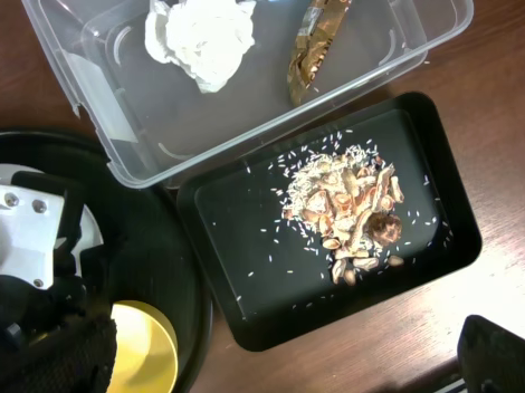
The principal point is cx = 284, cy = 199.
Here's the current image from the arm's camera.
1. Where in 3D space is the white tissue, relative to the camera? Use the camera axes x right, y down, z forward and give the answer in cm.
(-7.4, -14.9, 31.4)
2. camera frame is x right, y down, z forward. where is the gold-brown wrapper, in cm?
(3.6, -17.6, 35.3)
